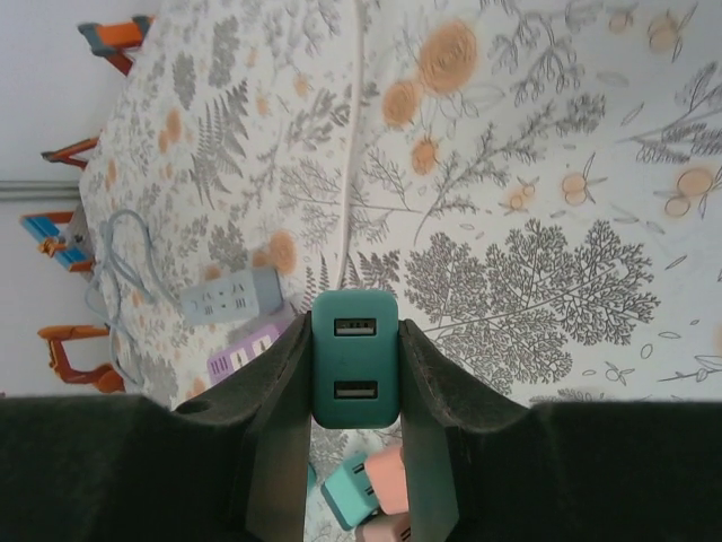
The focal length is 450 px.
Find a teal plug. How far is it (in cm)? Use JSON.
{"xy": [354, 322], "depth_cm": 12.9}
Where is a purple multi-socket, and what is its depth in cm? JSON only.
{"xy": [227, 361], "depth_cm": 44.1}
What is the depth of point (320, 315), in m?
0.13
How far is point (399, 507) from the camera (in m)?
0.07
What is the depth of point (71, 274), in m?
0.90
